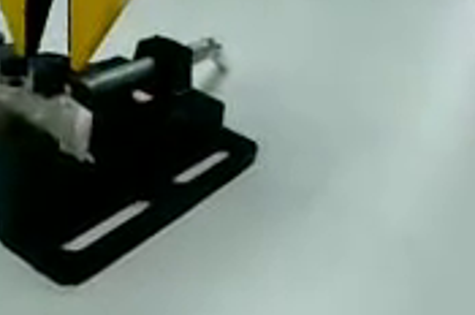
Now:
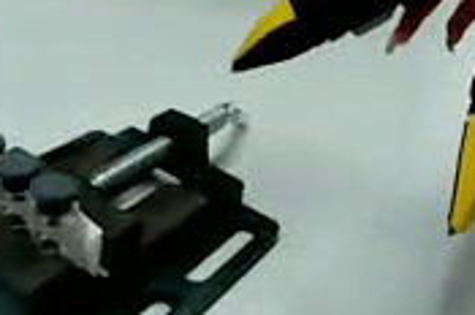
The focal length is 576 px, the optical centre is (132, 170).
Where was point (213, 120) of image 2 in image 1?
[197, 49]
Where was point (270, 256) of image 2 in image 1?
[248, 171]
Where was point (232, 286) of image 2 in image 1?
[213, 192]
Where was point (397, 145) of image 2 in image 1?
[372, 97]
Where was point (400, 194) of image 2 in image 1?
[374, 135]
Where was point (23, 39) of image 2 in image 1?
out of view
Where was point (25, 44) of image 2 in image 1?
out of view
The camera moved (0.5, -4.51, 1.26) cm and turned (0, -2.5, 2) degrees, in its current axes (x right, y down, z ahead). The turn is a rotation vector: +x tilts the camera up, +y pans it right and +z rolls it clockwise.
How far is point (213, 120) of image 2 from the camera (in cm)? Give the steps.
Same point in image 1: (197, 49)
Lens distortion: small
Corrected for the turn = (197, 49) rotated by (0, 2.5, -2) degrees = (218, 46)
Shift in y = 46 - 120 = -74 px
Pixels from centre = 46 - 170 = -124 px
Depth = (focal length * move down - pixels from centre * move ahead) / shift = (576 * (-4.51) - (-124) * 1.26) / (-74) = (-2597.76 - (-156.24)) / (-74) = -2441.52 / (-74) = 33.0 cm
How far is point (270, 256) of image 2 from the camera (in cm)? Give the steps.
Same point in image 1: (248, 171)
Lens distortion: small
Corrected for the turn = (248, 171) rotated by (0, 2.5, -2) degrees = (274, 166)
Shift in y = 166 - 256 = -90 px
Pixels from centre = 166 - 170 = -4 px
Depth = (focal length * move down - pixels from centre * move ahead) / shift = (576 * (-4.51) - (-4) * 1.26) / (-90) = (-2597.76 - (-5.04)) / (-90) = -2592.72 / (-90) = 28.8 cm
